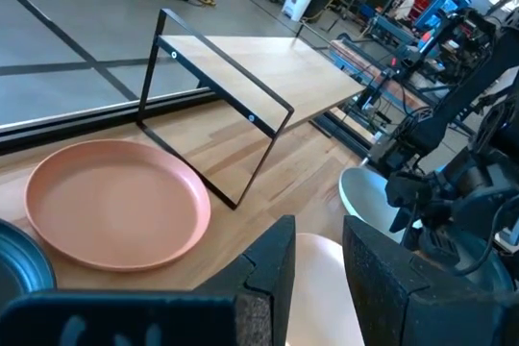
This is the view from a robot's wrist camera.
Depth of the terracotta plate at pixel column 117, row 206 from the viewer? 36 cm
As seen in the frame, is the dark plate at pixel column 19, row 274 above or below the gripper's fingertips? below
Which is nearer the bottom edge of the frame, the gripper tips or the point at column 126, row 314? the point at column 126, row 314
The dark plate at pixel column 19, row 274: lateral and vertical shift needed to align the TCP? 24 cm to the left, 11 cm down
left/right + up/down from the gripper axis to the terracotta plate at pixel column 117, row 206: 21 cm to the left, 10 cm down
